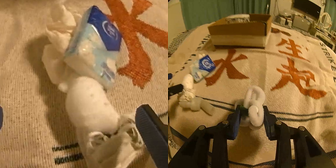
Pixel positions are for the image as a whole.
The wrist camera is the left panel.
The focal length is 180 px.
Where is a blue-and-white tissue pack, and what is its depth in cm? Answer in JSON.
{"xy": [94, 48], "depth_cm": 14.9}
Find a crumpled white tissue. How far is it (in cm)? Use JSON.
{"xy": [58, 33], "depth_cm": 17.2}
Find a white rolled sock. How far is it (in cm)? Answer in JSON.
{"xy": [95, 109], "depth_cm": 13.0}
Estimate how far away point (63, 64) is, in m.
0.158
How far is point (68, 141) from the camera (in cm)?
14.0
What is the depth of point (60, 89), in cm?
14.9
